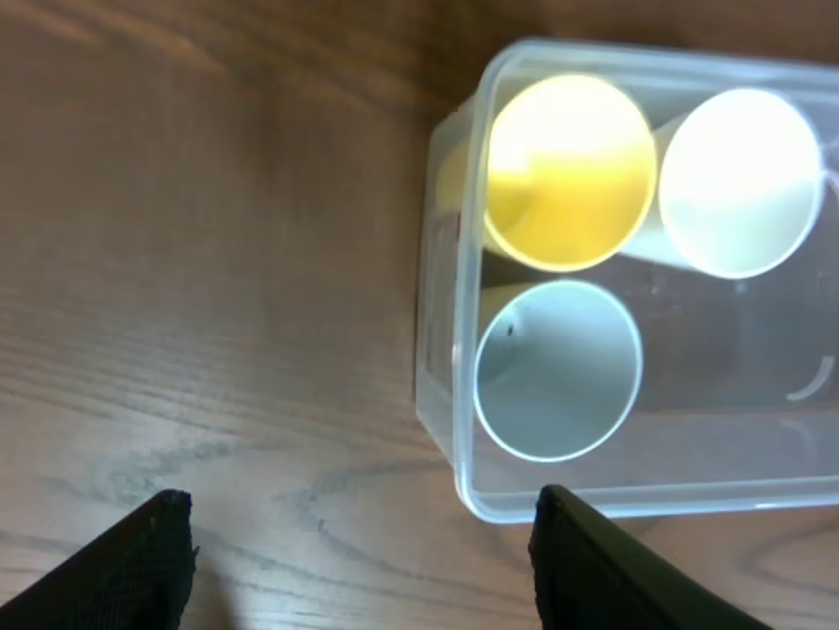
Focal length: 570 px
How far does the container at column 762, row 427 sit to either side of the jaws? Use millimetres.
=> Right by 270 mm
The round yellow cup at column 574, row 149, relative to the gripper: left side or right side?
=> Right
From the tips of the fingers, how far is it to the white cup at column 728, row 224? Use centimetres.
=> Around 24 cm
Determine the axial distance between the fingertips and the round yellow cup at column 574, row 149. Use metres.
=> Around 0.22 m
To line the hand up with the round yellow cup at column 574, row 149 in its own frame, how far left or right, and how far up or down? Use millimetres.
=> Right by 110 mm, up by 23 mm
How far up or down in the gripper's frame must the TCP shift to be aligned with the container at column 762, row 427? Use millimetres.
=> Down by 156 mm
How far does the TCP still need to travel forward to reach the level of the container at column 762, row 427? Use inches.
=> Around 9 in
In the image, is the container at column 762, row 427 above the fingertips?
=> Yes
